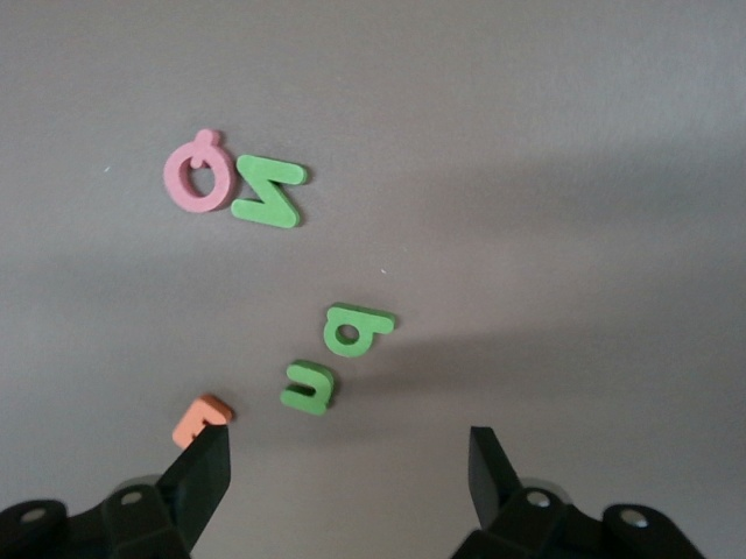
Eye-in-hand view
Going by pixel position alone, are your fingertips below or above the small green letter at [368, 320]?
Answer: below
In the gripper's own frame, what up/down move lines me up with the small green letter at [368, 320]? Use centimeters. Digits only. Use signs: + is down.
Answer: -4.0
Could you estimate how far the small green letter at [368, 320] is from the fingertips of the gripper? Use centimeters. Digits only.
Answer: 6.9
